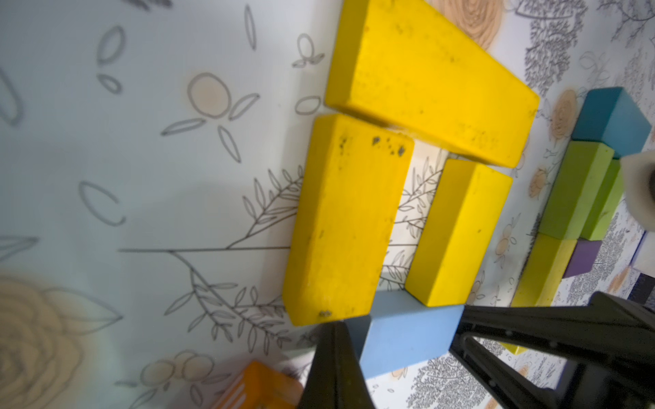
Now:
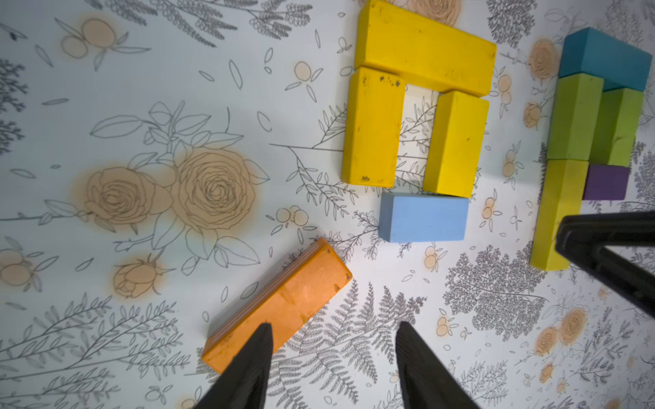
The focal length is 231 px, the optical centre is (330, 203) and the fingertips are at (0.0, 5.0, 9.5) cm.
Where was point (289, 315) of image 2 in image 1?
out of view
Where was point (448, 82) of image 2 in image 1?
[473, 151]
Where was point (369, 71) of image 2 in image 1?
[354, 124]
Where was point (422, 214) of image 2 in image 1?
[405, 338]
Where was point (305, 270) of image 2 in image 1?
out of view
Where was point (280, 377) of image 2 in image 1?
out of view
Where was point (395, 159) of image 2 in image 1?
[378, 273]
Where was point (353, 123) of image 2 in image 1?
[312, 222]
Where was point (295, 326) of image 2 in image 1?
out of view
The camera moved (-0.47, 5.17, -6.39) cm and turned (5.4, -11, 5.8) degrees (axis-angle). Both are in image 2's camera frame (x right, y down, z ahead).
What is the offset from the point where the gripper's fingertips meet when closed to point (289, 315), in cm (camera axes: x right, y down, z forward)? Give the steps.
Same point in image 1: out of view, so can't triangulate
Depth by eye: about 13.1 cm
Right of the camera: about -2.3 cm
Down from the camera: about 6.0 cm
From the fingertips = (right, down, depth) - fingertips = (-2.3, 6.0, 13.1) - (0.0, 5.0, 9.5) = (-2.3, 1.0, 3.6) cm
Would closing now pinch that exact spot? no
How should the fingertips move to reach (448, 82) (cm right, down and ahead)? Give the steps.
Same point in image 1: (473, 151)
Lens distortion: small
Without the rotation = (473, 151) rotated by (-5.4, 11, -5.8) degrees = (533, 149)
Disparity in x = 533 - 448 = 85 px
Pixels from centre = 533 - 330 = 203 px
Depth = (focal length * move right - pixels from centre * move ahead) / disparity = (231 * (-0.47) - 203 * (-6.39)) / 85 = (-108.57 - (-1297.17)) / 85 = 1188.6 / 85 = 14.0 cm
Right of the camera: about 7.2 cm
Down from the camera: about -6.9 cm
From the fingertips = (right, down, depth) - fingertips = (7.2, -6.9, 14.0) - (0.0, 5.0, 9.5) = (7.2, -11.9, 4.5) cm
Would closing now pinch that exact spot? no
